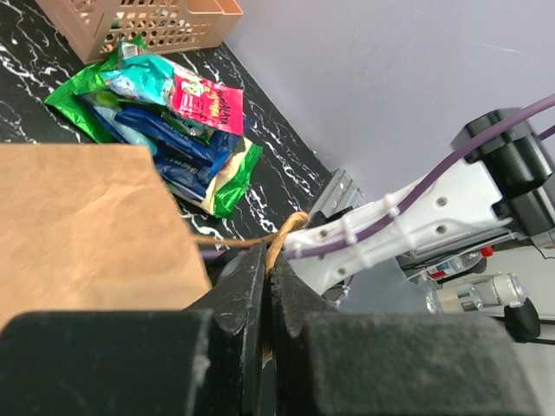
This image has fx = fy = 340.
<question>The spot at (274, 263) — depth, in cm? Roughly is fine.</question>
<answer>12cm</answer>
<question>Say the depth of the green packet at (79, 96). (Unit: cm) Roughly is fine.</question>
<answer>43cm</answer>
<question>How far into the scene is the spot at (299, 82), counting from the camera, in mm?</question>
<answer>755mm</answer>
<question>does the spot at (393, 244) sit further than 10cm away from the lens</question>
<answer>Yes</answer>
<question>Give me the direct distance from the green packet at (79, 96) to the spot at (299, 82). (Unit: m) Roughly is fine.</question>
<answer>0.47m</answer>
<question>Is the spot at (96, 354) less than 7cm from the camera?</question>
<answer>Yes</answer>
